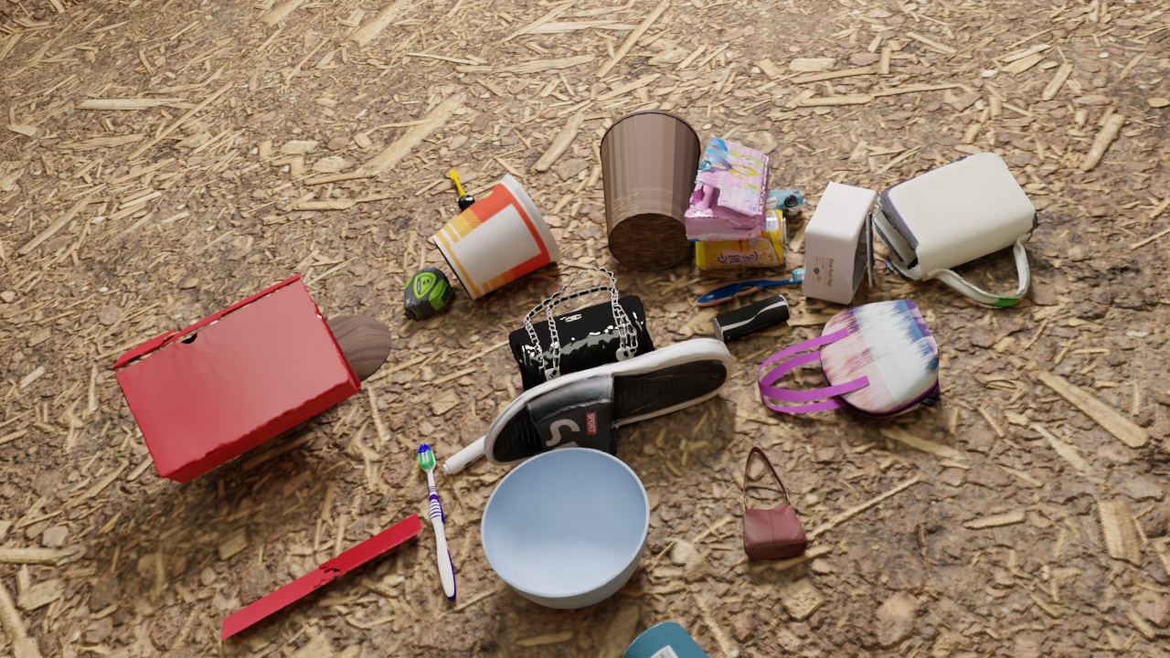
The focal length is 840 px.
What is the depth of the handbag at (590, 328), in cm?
88.2
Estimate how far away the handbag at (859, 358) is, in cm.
84.2
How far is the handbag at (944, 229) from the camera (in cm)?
93.0
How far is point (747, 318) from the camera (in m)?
0.91
